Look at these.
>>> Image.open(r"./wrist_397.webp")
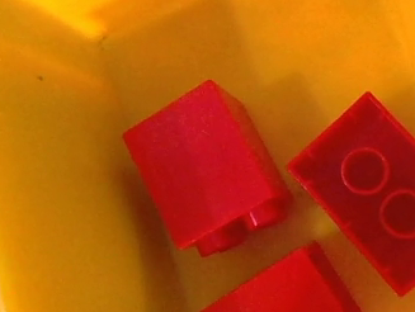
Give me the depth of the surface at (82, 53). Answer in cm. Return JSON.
{"estimate_cm": 17.1}
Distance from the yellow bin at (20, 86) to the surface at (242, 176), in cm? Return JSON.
{"estimate_cm": 6.3}
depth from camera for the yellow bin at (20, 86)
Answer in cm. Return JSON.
{"estimate_cm": 13.6}
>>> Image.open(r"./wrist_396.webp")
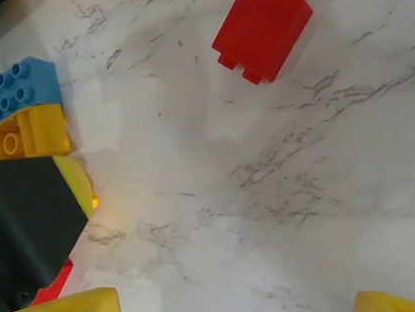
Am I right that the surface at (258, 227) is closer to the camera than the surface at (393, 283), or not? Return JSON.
{"estimate": false}
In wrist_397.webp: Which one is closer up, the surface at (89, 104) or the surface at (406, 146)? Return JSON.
{"estimate": "surface at (406, 146)"}
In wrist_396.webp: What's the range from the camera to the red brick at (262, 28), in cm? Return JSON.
{"estimate_cm": 17.7}
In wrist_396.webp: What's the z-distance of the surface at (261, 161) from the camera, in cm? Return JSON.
{"estimate_cm": 19.2}
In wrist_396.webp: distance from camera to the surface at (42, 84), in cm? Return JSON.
{"estimate_cm": 25.4}
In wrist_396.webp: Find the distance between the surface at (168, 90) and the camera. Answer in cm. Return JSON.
{"estimate_cm": 22.1}
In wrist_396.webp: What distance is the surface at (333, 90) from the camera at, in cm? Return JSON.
{"estimate_cm": 17.5}
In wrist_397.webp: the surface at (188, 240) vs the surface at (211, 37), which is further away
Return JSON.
{"estimate": "surface at (211, 37)"}
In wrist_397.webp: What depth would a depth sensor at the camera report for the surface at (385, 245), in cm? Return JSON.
{"estimate_cm": 13.0}
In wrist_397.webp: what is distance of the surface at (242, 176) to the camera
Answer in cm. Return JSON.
{"estimate_cm": 13.8}
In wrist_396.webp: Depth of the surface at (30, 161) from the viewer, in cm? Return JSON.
{"estimate_cm": 17.6}
